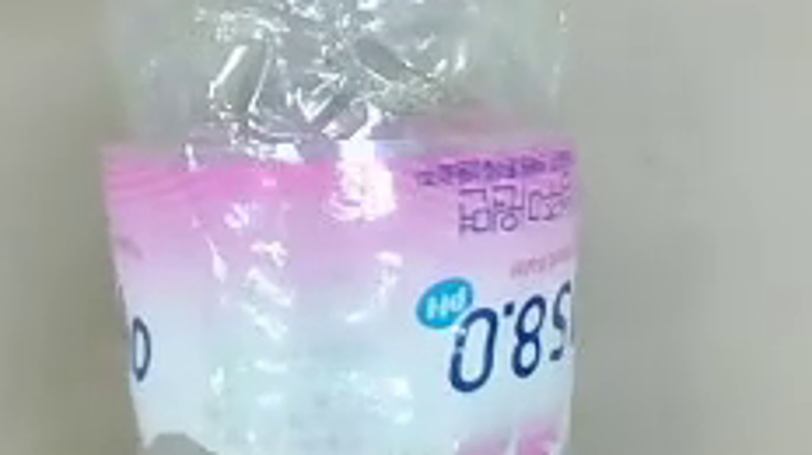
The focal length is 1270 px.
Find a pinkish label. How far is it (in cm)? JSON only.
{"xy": [351, 313], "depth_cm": 11.2}
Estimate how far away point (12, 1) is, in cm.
15.9
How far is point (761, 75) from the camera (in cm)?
16.5
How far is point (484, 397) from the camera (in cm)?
11.8
